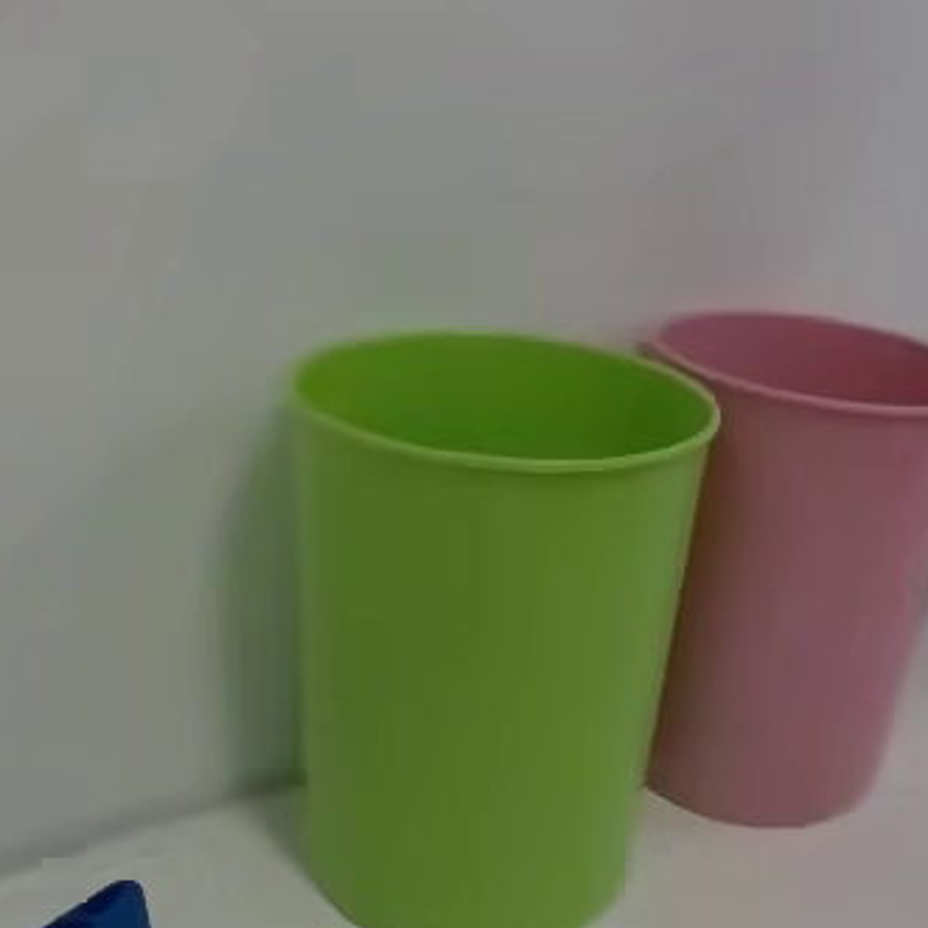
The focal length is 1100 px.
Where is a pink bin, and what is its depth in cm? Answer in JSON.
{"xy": [831, 492], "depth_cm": 47.1}
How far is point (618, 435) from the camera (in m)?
0.492
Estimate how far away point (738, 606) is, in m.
0.507
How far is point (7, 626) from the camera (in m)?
0.434
